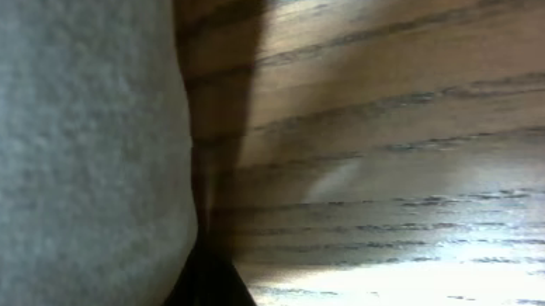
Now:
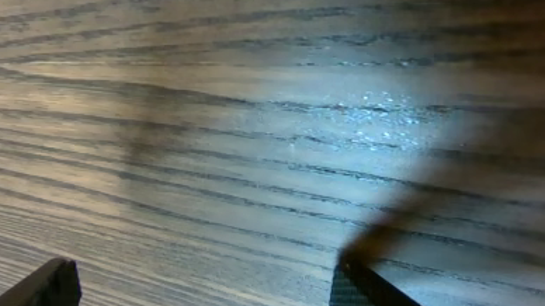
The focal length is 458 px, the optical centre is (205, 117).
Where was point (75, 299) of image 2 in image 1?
on the gripper
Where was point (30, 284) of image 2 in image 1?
on the gripper
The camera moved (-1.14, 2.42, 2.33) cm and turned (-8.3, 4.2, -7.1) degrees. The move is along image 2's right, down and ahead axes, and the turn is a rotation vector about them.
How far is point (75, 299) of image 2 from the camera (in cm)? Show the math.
In image 1: it moves with the camera, so can't triangulate
Depth ≈ 9.4 cm
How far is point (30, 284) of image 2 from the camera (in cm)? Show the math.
In image 1: it moves with the camera, so can't triangulate
Depth ≈ 7.8 cm
